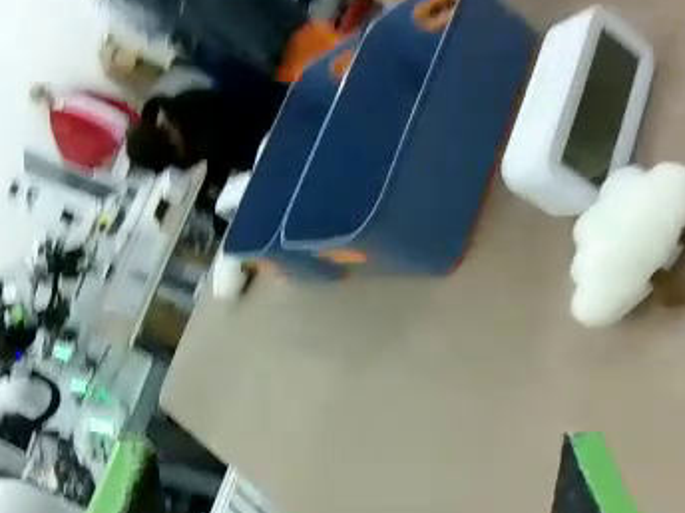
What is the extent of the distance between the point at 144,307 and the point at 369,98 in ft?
4.73

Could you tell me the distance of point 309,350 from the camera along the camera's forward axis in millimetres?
788

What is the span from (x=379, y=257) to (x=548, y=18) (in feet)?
0.92

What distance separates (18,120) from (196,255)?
3.12m

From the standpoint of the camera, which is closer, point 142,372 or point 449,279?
point 449,279

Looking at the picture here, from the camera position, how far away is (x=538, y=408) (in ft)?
1.47

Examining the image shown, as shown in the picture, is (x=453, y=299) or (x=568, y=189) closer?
(x=568, y=189)

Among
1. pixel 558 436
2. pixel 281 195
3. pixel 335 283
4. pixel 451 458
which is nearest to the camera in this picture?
pixel 558 436

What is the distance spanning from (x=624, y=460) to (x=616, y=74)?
25.3 centimetres

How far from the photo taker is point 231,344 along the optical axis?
102.1cm

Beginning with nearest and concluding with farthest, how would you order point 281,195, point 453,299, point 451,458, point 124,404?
point 451,458
point 453,299
point 281,195
point 124,404

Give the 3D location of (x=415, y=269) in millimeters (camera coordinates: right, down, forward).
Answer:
(63, 11, 622)

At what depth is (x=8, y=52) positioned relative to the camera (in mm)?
4605

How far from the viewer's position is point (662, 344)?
1.261ft

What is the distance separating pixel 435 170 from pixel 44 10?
5034 millimetres

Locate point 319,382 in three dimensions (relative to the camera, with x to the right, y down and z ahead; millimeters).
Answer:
(-23, 130, 735)

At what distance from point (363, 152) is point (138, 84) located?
4774 millimetres

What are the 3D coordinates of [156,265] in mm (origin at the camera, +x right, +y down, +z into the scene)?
(-547, 26, 2072)

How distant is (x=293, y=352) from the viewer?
2.690ft

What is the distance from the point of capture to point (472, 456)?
48.5 cm

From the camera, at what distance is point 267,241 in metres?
0.90

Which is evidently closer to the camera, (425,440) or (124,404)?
(425,440)

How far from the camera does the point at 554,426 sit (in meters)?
0.43
